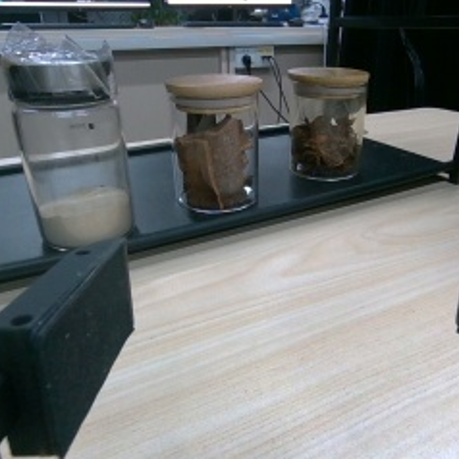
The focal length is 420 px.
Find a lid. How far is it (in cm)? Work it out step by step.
Location: (220, 85)
Edges: (166, 89), (261, 83)
Size in pixels = sqrt((261 - 166)**2 + (89 - 83)**2) = 95 px
True size ~ 6.2 cm
Distance = focal length * true size / size in pixels = 420 * 6.2 / 95 = 27.4 cm
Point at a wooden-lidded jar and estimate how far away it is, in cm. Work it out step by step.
Location: (215, 130)
Edges: (174, 143), (257, 143)
Size in pixels = 257 - 174 = 83 px
True size ~ 5.8 cm
Distance = focal length * true size / size in pixels = 420 * 5.8 / 83 = 29.3 cm
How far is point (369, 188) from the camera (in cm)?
33.9
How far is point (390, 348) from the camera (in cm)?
19.2
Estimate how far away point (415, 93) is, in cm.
146.9
